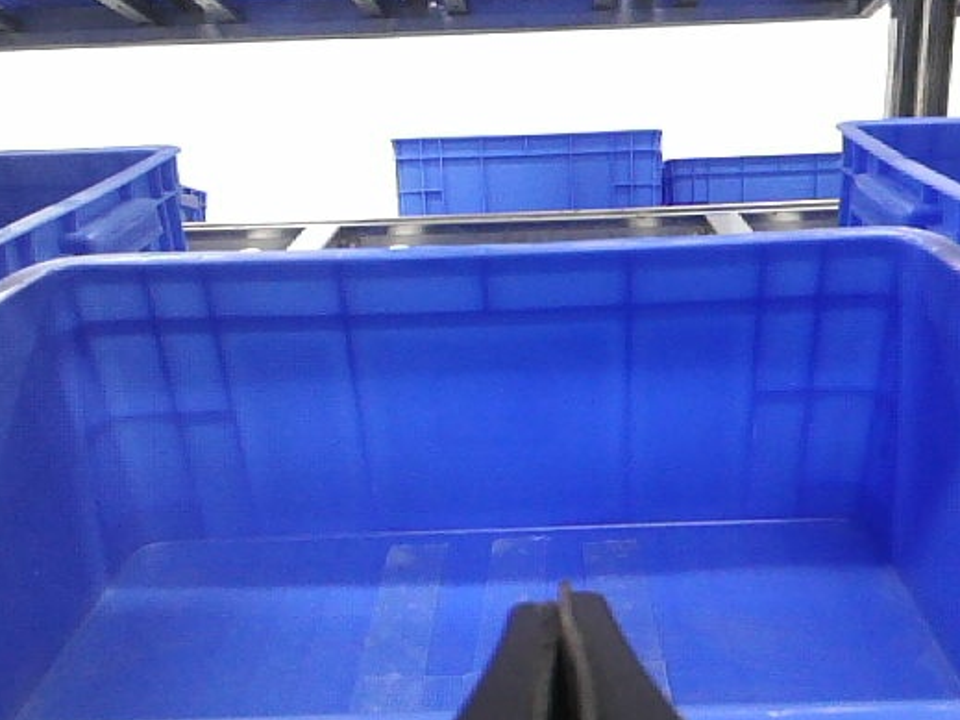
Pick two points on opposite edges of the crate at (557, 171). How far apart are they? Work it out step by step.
Physical size ≈ 33.8 cm
Edge pixels: (398, 178), (660, 168)
Apparent size = √((660 - 398)² + (178 - 168)²) = 262 px
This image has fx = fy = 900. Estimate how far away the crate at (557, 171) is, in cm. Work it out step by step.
Distance = focal length × physical size / apparent size = 900 × 33.8 / 262 = 116.1 cm
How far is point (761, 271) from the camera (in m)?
0.42
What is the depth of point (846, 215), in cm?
67.9
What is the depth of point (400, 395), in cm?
44.6
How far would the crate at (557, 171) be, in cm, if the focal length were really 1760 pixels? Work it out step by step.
Distance = focal length × physical size / apparent size = 1760 × 33.8 / 262 = 227.1 cm
